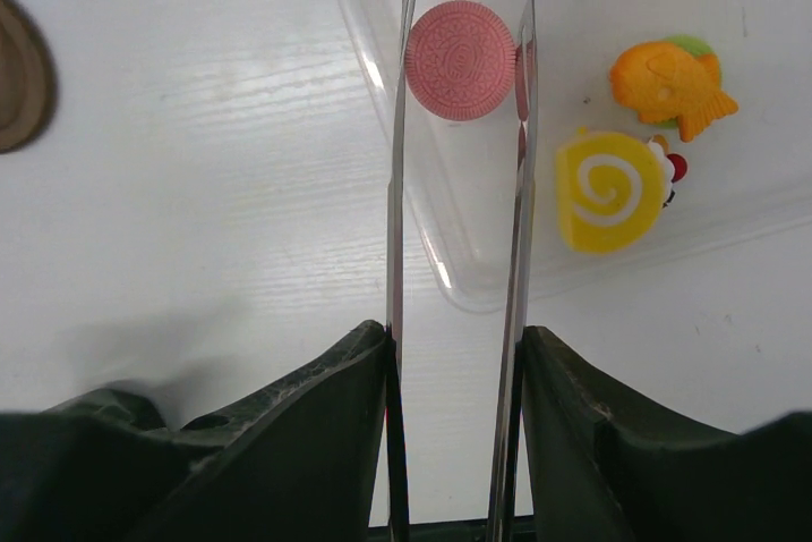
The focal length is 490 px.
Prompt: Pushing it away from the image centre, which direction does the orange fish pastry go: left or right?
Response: Right.

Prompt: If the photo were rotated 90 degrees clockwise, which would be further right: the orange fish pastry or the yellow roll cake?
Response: The orange fish pastry.

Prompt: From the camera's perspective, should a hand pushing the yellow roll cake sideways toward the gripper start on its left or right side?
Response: Right.

